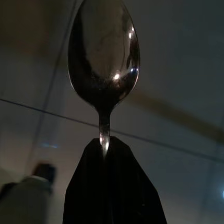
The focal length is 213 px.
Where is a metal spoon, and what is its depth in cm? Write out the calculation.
Location: (104, 55)
Endpoints: (69, 75), (138, 75)
Apparent span = 138 − 69 = 69 px
Physical span ≈ 3.7 cm
Depth = focal length × physical span ÷ apparent span = 213 × 3.7 ÷ 69 = 11.4 cm
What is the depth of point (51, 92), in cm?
65.8
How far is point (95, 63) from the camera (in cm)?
10.8
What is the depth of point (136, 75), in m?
0.111
